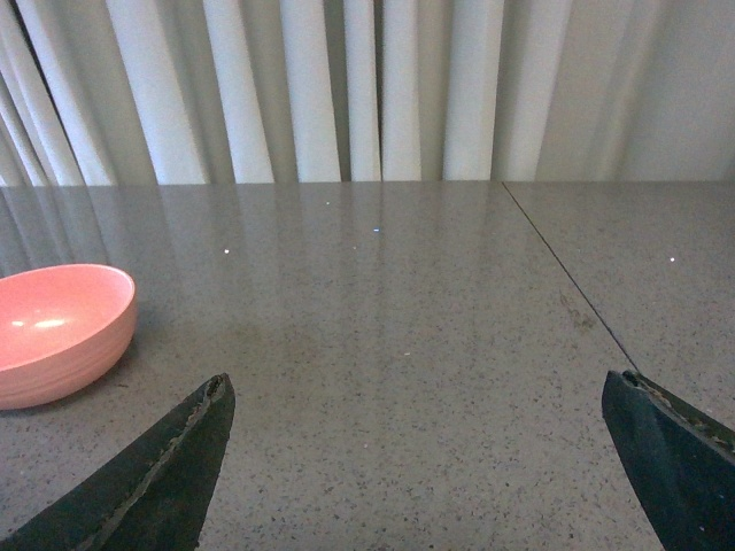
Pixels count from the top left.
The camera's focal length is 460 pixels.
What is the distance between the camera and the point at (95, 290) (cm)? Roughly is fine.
That's 38 centimetres.
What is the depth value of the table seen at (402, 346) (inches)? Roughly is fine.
That's 15 inches.
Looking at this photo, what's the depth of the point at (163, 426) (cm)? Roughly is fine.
The camera is 8 centimetres from the point at (163, 426).
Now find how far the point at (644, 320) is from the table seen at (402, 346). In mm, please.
Around 215 millimetres.
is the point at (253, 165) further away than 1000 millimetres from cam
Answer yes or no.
no
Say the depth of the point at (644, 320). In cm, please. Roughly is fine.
About 39 centimetres.
